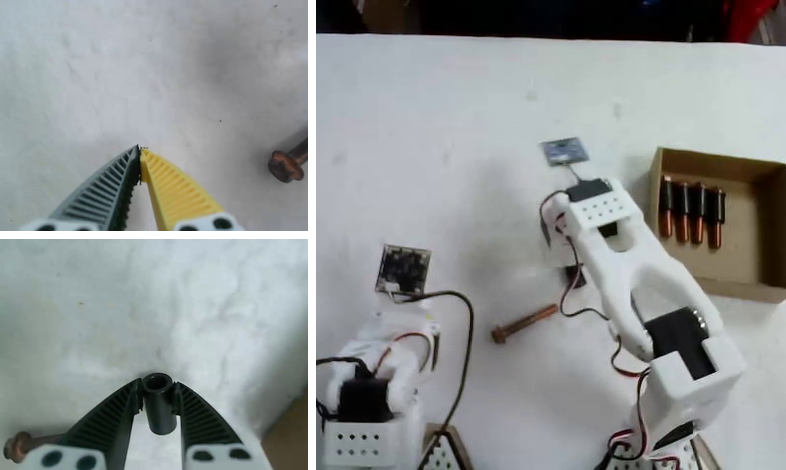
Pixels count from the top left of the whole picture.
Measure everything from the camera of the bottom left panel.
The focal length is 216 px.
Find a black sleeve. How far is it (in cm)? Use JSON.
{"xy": [158, 405], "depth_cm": 11.8}
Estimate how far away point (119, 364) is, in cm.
12.8
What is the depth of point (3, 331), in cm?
12.4
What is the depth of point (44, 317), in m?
0.120
